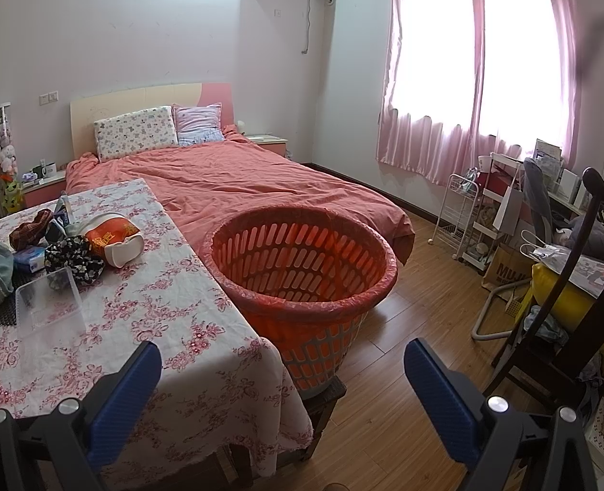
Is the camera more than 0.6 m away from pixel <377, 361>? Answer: yes
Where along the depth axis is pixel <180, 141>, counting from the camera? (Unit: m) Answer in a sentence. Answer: As far as I can tell, pixel <180, 141> is 2.17 m from the camera.
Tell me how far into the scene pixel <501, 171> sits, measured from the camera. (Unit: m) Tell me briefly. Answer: The scene depth at pixel <501, 171> is 1.61 m.
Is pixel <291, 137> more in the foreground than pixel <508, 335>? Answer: no
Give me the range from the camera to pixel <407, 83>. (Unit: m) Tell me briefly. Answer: The camera sees pixel <407, 83> at a depth of 2.26 m.
